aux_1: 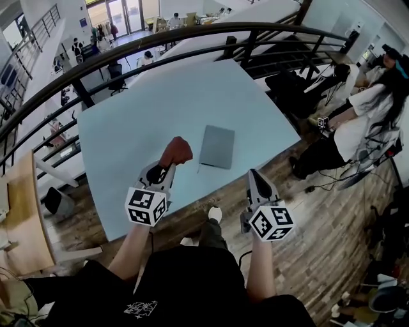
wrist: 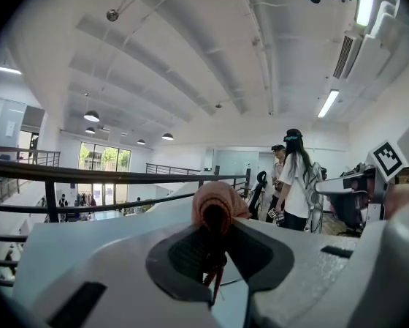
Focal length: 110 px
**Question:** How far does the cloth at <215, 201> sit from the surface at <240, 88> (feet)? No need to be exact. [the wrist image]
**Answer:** That's roughly 13 feet.

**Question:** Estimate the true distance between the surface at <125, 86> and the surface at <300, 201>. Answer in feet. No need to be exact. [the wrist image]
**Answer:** It's about 17 feet.

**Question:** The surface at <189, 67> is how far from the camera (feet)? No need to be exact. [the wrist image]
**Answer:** I'd say 8 feet.

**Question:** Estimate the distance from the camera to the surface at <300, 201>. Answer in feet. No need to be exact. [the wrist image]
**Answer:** Approximately 3 feet.

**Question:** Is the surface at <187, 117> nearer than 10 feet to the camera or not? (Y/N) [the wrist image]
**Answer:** N

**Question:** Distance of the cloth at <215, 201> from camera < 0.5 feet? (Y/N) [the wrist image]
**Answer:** Y

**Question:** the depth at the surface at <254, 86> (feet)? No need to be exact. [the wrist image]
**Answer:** About 9 feet.

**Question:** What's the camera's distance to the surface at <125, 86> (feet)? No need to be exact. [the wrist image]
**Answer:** About 10 feet from the camera.

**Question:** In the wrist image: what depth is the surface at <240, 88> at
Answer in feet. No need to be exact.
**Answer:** About 10 feet.

